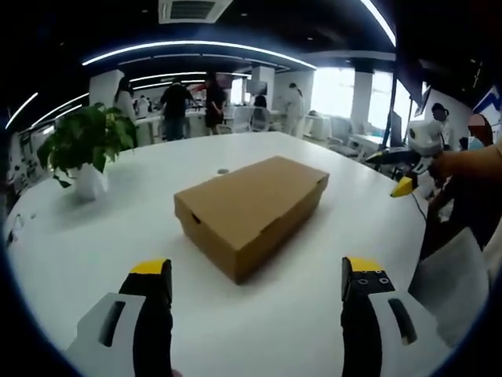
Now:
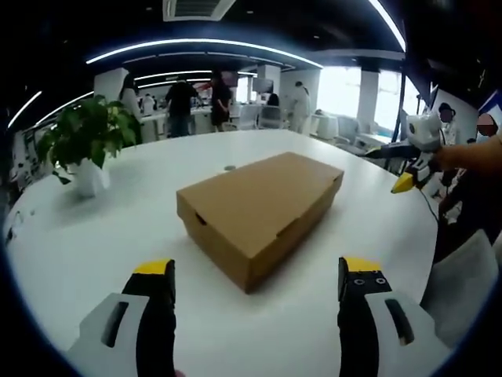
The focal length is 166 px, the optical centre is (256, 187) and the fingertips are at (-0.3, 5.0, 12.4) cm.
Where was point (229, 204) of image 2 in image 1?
[221, 205]
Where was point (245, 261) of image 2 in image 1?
[233, 253]
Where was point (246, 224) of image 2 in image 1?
[235, 222]
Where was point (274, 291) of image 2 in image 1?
[263, 282]
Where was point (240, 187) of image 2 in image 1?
[231, 190]
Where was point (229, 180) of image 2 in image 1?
[223, 183]
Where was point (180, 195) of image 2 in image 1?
[178, 198]
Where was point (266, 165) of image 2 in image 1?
[256, 169]
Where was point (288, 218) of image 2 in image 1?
[271, 217]
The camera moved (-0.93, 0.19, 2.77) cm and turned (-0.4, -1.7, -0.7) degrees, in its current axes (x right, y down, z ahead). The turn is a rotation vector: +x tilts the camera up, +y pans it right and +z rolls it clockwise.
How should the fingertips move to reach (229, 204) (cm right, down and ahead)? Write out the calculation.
Same point in image 1: (221, 205)
Lens distortion: small
With the camera's turn undone = (221, 205) rotated by (0.4, 1.7, 0.7) degrees = (226, 203)
Parallax in x = 226 - 229 = -3 px, too small to triangulate
Estimated depth ≈ 20.8 cm
Right of the camera = (x - centre x) · depth / focal length = (229 - 256) · 20.8 / 166 = -3.4 cm
Down from the camera = (y - centre y) · depth / focal length = (204 - 187) · 20.8 / 166 = 2.1 cm
Offset = (right, down, depth) - fingertips = (-3.4, 2.1, 20.8) - (-0.3, 5.0, 12.4) = (-3.1, -2.9, 8.4) cm
Between the fingers? no
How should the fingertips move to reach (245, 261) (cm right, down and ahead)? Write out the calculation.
Same point in image 1: (233, 253)
Lens distortion: small
With the camera's turn undone = (233, 253) rotated by (0.4, 1.7, 0.7) degrees = (237, 251)
Parallax in y = 251 - 261 = -10 px
Pixels from centre = 251 - 187 = 64 px
Depth = (focal length · move down - pixels from centre · move ahead) / parallax = (166 · 0.19 - 64 · 2.77) / (-10) = (31.54 - 177.28) / (-10) = -145.74 / (-10) = 14.6 cm
Right of the camera ≈ -1.1 cm
Down from the camera ≈ 7.0 cm
Offset = (right, down, depth) - fingertips = (-1.1, 7.0, 14.6) - (-0.3, 5.0, 12.4) = (-0.8, 2.0, 2.2) cm
Between the fingers? no
